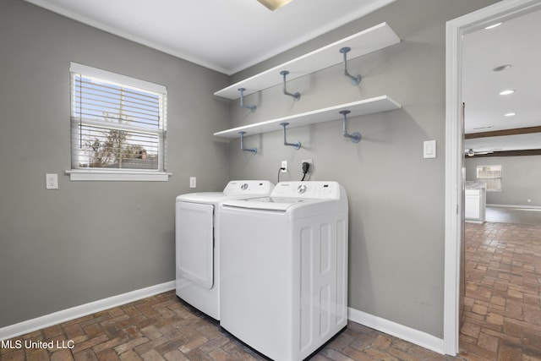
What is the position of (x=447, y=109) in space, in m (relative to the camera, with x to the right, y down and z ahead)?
(1.05, -0.42, 1.62)

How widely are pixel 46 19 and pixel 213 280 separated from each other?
7.29 ft

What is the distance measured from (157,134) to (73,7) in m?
1.09

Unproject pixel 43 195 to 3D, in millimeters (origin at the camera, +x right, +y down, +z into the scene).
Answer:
(-1628, 109, 1960)

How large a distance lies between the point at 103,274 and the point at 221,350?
48.4 inches

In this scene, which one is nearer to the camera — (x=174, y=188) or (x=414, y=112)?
(x=414, y=112)

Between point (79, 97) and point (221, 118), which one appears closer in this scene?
point (79, 97)

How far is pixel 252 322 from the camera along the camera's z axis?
1.65 m

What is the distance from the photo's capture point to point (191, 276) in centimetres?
220

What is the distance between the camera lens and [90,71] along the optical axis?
2.16m

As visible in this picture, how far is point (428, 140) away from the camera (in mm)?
1712

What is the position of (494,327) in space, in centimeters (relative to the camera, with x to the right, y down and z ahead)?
(161, 105, 196)

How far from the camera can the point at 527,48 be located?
2.52 m

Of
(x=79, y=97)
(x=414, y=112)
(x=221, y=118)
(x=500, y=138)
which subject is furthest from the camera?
(x=500, y=138)

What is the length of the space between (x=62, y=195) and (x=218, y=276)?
131 cm

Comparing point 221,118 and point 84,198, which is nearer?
point 84,198

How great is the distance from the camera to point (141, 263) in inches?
96.9

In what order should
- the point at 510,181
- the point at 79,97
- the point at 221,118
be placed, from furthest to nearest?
the point at 510,181, the point at 221,118, the point at 79,97

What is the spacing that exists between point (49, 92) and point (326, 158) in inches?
83.7

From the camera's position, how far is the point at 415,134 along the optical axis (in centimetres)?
177

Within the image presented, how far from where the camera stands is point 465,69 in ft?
9.98

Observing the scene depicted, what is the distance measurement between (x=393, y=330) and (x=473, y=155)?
12188mm

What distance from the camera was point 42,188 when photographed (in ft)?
6.43
